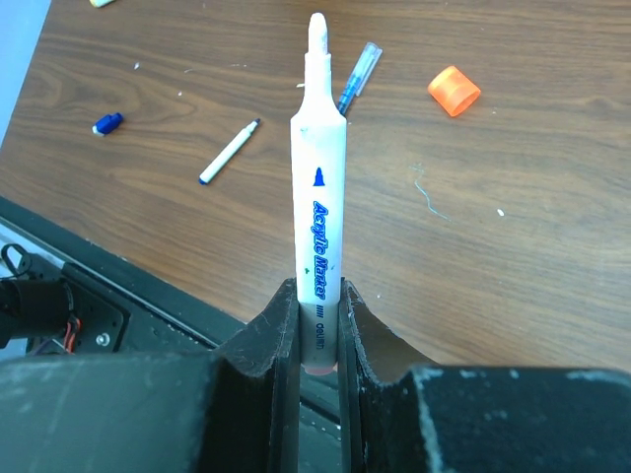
The spot at pixel (33, 188) lies at roughly 51.5 centimeters from the camera.
Straight-line distance, the spot at pixel (33, 188) to the spot at pixel (64, 109): 11.4 centimeters.
The spot at pixel (90, 382) sits 3.3 centimeters from the camera.
